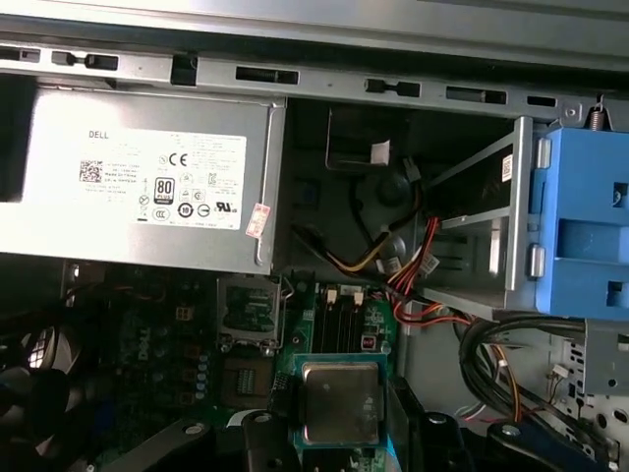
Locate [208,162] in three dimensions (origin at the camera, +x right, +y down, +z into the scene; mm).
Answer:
(-48, -35, 175)

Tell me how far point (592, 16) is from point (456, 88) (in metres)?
0.053

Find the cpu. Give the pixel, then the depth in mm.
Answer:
(341,401), 151 mm

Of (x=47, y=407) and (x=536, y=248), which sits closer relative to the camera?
(x=536, y=248)

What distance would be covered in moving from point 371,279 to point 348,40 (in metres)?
0.188

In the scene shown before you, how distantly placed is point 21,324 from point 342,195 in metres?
0.234

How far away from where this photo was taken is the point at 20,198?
173 millimetres

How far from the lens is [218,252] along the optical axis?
17.4cm

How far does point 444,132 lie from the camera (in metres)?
0.213

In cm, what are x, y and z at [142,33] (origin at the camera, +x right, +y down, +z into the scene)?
(-7.3, -8.8, 16.3)

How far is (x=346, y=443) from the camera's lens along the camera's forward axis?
0.152m

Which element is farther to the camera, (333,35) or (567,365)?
(567,365)

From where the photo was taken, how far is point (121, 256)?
173mm

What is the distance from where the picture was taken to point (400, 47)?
0.164 metres

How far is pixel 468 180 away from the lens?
0.239 m

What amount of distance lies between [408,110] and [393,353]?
207mm

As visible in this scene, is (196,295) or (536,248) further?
(196,295)

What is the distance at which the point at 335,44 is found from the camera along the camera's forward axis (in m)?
0.165
